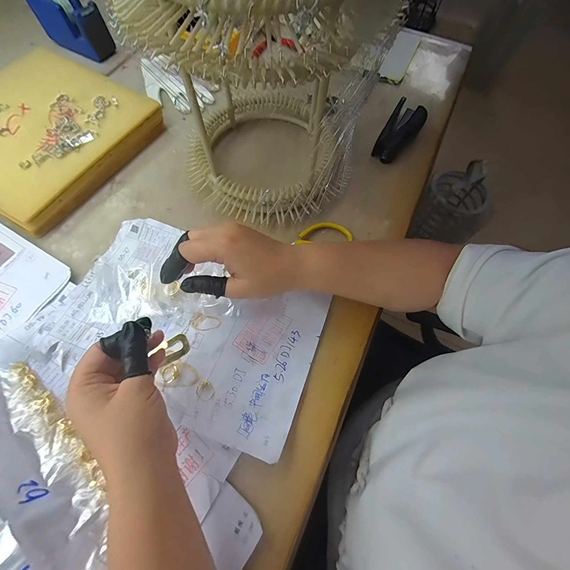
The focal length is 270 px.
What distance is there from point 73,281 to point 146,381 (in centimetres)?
21.6

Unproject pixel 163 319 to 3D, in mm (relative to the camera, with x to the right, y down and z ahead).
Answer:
(-143, 41, 319)

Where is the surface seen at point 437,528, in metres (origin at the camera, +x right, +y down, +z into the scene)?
(0.108, 0.173, 0.193)

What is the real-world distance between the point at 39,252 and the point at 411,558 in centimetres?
48.9

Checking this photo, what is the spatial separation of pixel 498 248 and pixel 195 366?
355mm

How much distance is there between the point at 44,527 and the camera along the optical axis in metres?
0.218

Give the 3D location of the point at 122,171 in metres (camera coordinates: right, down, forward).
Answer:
(-0.247, -0.173, 0.415)

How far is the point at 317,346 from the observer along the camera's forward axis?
1.034 feet

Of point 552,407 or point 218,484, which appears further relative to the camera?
point 218,484

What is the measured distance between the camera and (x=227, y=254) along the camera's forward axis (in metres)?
0.233

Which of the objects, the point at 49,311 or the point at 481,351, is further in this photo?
the point at 49,311

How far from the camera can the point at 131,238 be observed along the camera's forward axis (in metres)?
0.363

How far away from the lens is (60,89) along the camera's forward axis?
409mm

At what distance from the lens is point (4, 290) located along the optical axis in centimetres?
33.1

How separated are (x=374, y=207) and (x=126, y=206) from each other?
0.359 meters

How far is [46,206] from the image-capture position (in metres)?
0.349

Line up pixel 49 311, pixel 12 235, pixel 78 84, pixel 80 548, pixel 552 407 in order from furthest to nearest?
1. pixel 78 84
2. pixel 12 235
3. pixel 49 311
4. pixel 80 548
5. pixel 552 407

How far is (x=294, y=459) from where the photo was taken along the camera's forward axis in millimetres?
277

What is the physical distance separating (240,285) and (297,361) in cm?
11.8

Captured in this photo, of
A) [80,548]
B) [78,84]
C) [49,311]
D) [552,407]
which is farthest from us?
[78,84]

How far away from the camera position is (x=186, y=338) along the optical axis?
31.7cm

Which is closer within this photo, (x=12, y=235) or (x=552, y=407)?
(x=552, y=407)

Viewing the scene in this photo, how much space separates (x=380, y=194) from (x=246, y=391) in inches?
13.19
